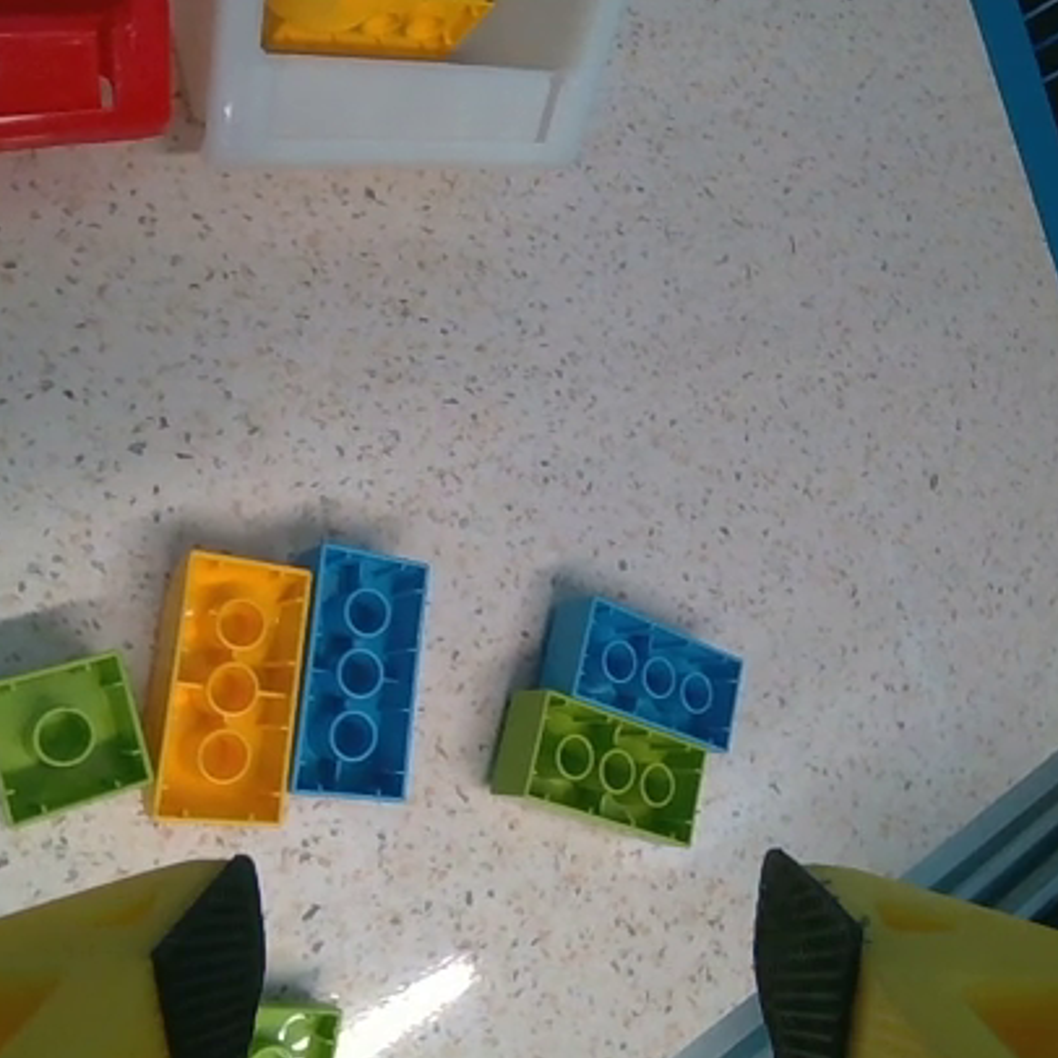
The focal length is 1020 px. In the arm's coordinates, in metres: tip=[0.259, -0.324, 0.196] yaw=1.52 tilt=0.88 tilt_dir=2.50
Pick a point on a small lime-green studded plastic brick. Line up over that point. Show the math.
Small lime-green studded plastic brick: pixel (61, 728)
Spot straight below the gripper: (90, 820)
Offset right in the picture ~ -0.012 m
Offset up in the picture ~ 0.021 m
Picture right, in the arm's axes = (cos(yaw), sin(yaw)) = (cos(1.52), sin(1.52)) = (0.051, 0.999)
Picture up, in the arm's axes = (-sin(yaw), cos(yaw)) = (-0.999, 0.051)
Move = offset right * picture right + offset up * picture up = -0.012 * (0.051, 0.999) + 0.021 * (-0.999, 0.051) = (-0.022, -0.011) m
Goal = tip + move = (0.259, -0.324) + (-0.022, -0.011) = (0.237, -0.335) m
Length of the move = sqrt((-0.022)**2 + (-0.011)**2) = 0.025 m
Lined up before moving (within 0.02 m)? 0.025 >= 0.02, so no
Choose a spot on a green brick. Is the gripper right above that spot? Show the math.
Green brick: pixel (582, 759)
Spot straight below the gripper: (90, 820)
Offset right in the picture ~ 0.132 m
Offset up in the picture ~ 0.017 m
Picture right, in the arm's axes = (cos(yaw), sin(yaw)) = (cos(1.52), sin(1.52)) = (0.051, 0.999)
Picture up, in the arm's axes = (-sin(yaw), cos(yaw)) = (-0.999, 0.051)
Move = offset right * picture right + offset up * picture up = 0.132 * (0.051, 0.999) + 0.017 * (-0.999, 0.051) = (-0.010, 0.133) m
Goal = tip + move = (0.259, -0.324) + (-0.010, 0.133) = (0.249, -0.191) m
Length of the move = sqrt((-0.010)**2 + 0.133**2) = 0.133 m
Lined up (within 0.02 m)? 0.133 >= 0.02, so no
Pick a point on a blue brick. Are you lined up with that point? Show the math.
Blue brick: pixel (611, 655)
Spot straight below the gripper: (90, 820)
Offset right in the picture ~ 0.146 m
Offset up in the picture ~ 0.048 m
Picture right, in the arm's axes = (cos(yaw), sin(yaw)) = (cos(1.52), sin(1.52)) = (0.051, 0.999)
Picture up, in the arm's axes = (-sin(yaw), cos(yaw)) = (-0.999, 0.051)
Move = offset right * picture right + offset up * picture up = 0.146 * (0.051, 0.999) + 0.048 * (-0.999, 0.051) = (-0.041, 0.148) m
Goal = tip + move = (0.259, -0.324) + (-0.041, 0.148) = (0.218, -0.176) m
Length of the move = sqrt((-0.041)**2 + 0.148**2) = 0.154 m
Lined up (within 0.02 m)? 0.154 >= 0.02, so no
